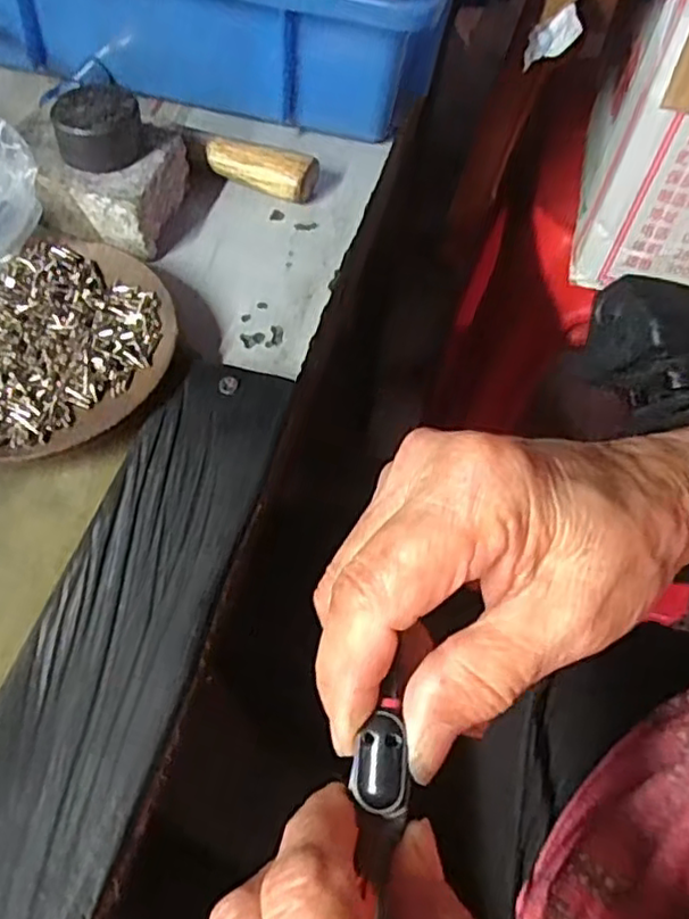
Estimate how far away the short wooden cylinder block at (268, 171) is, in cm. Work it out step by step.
Endpoints: (204, 156), (317, 181)
Actual size: about 5.7 cm
Apparent size = sqrt((317 - 204)^2 + (181 - 156)^2) = 116 px
Focal length: about 710 px
Depth = focal length * actual size / apparent size = 710 * 5.7 / 116 = 34.9 cm
